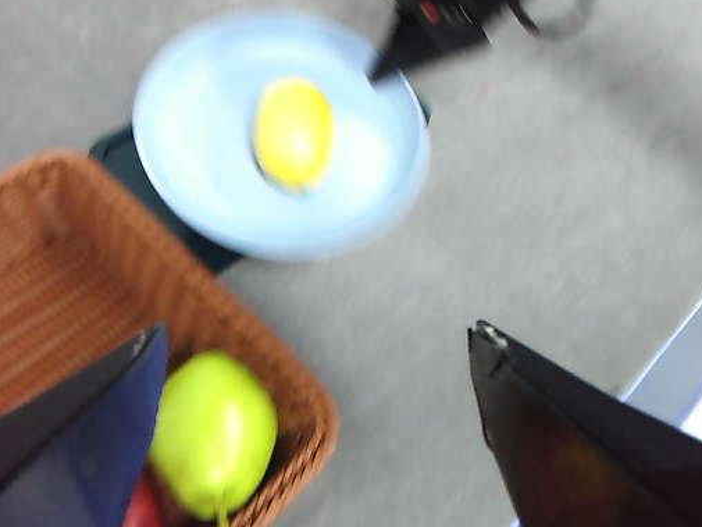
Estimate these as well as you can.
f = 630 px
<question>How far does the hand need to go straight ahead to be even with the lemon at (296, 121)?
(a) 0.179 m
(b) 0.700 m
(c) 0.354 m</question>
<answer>(c)</answer>
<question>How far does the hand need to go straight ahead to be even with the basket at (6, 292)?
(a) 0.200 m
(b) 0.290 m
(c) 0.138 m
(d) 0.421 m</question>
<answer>(b)</answer>
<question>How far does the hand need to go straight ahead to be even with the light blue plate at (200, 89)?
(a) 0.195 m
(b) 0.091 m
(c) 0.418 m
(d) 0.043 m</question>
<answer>(c)</answer>
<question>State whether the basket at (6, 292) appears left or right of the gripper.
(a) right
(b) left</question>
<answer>(b)</answer>
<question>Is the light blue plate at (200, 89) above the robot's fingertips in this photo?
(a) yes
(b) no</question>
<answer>(a)</answer>
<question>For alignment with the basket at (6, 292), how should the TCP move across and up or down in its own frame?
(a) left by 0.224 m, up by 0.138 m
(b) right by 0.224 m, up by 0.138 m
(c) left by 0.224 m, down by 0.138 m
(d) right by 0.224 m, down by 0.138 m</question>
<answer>(c)</answer>
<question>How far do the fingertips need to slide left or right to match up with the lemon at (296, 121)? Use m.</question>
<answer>Left by 0.018 m.</answer>
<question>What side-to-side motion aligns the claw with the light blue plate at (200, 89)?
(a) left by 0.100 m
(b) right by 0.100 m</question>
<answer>(a)</answer>
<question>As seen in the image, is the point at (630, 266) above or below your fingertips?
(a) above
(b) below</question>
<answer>(a)</answer>
